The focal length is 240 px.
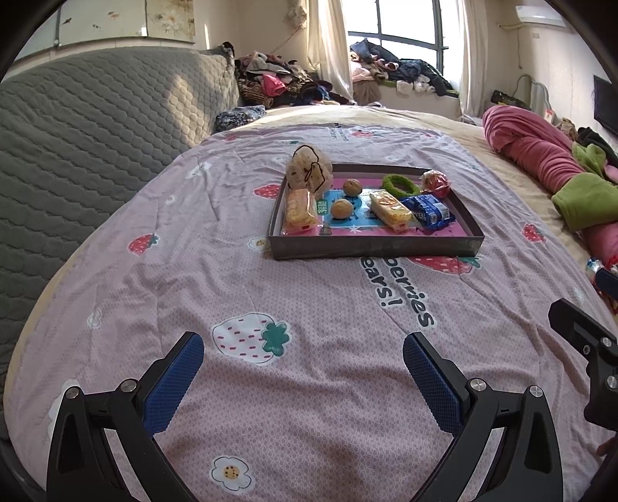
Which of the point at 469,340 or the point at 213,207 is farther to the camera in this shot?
the point at 213,207

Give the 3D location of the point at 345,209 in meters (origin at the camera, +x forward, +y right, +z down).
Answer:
(0.338, 0.058, -0.081)

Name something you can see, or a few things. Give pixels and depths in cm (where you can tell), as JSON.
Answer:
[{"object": "dark shallow tray", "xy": [375, 247], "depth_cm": 28.8}, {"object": "netted beige pouch", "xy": [308, 170], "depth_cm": 39.4}, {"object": "green ring", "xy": [400, 184]}, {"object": "grey quilted headboard", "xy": [89, 135]}, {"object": "blue packet", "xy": [427, 211], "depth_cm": 31.3}]

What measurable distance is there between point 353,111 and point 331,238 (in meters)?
1.247

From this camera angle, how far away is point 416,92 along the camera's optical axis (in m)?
1.991

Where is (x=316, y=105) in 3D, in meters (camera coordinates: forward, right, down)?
(1.360, 0.073, -1.081)

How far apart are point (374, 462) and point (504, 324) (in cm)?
19.7

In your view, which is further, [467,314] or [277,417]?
[467,314]

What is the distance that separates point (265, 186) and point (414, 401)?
433mm

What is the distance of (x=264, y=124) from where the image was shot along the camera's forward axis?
973mm

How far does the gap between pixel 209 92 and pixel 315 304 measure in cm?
129.0

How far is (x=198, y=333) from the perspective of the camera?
0.219 meters

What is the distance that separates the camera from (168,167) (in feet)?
1.856

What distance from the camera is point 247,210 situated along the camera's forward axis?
39.0 centimetres

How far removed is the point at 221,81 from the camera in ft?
3.443

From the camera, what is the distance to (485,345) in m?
0.177

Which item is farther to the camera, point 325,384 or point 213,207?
point 213,207

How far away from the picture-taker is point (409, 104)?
2.111m
